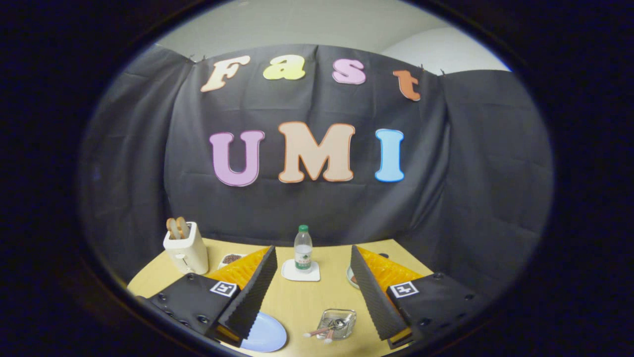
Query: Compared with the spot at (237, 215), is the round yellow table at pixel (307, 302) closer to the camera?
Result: yes
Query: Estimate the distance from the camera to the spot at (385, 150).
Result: ~0.778m
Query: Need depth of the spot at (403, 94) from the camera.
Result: ~0.756m
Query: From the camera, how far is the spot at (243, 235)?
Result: ~0.756m
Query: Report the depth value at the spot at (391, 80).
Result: ~0.737m
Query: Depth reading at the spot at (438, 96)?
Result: ~0.740m
